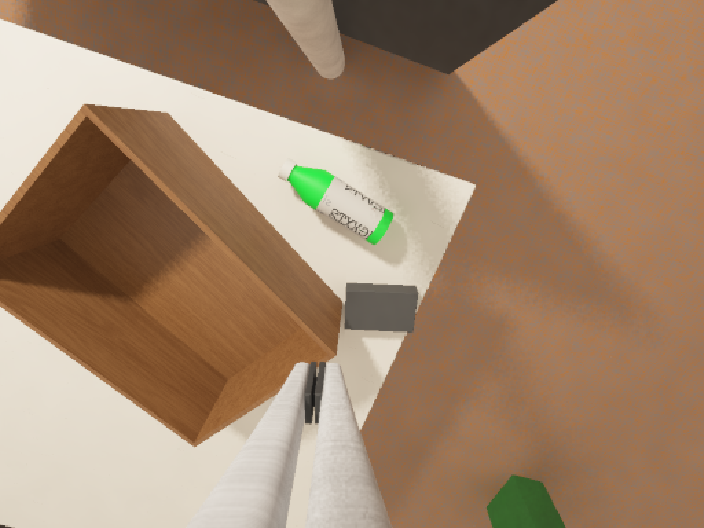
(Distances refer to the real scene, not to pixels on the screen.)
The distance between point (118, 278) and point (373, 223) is 43.8cm.
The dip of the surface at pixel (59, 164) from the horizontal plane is 90 deg.
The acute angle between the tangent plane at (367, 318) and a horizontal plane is 0 deg.
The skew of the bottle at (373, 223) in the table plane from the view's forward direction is 63 deg.
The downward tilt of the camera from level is 67 deg.
